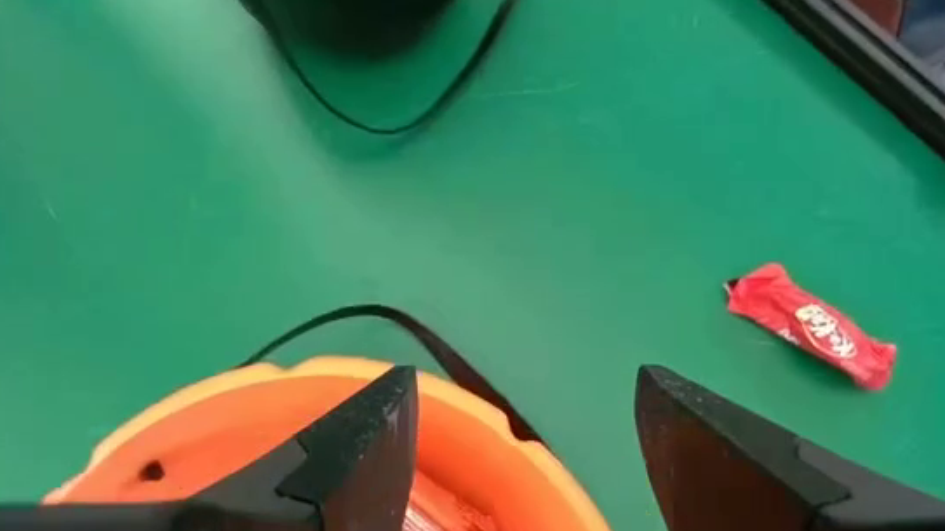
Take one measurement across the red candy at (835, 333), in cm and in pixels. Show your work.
Physical size: about 8.4 cm
Endpoints: (739, 278), (892, 366)
Size in the image = sqrt((892 - 739)^2 + (366 - 278)^2) = 177 px
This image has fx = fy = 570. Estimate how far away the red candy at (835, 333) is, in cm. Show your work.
Depth = focal length * physical size / size in the image = 570 * 8.4 / 177 = 27.1 cm
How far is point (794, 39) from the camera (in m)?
0.35
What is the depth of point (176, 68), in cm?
34.4
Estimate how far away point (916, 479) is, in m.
0.28
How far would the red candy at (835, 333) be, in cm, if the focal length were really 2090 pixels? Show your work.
Depth = focal length * physical size / size in the image = 2090 * 8.4 / 177 = 99.2 cm
